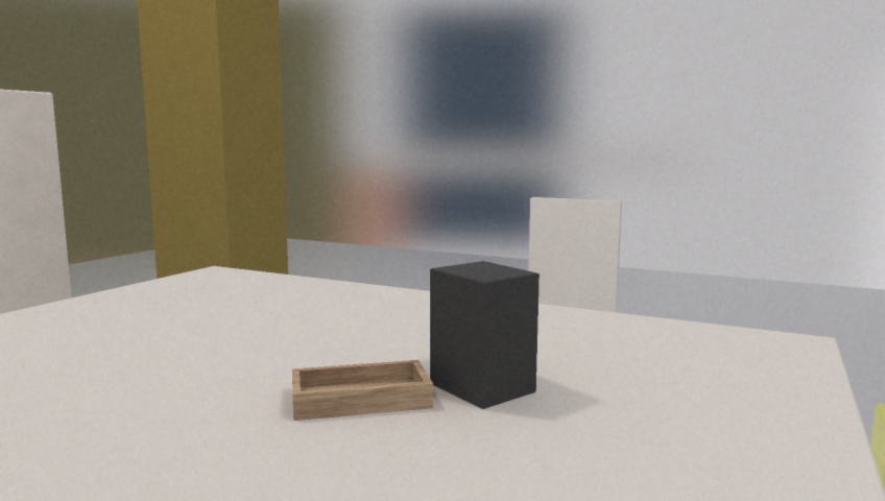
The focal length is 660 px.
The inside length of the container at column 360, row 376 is 0.08 m.
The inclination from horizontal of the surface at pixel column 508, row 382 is 90 degrees.
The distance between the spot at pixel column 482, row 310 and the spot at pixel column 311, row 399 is 0.13 m.
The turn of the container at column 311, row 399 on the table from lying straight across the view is 13 degrees.
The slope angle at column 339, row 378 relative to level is 89 degrees.
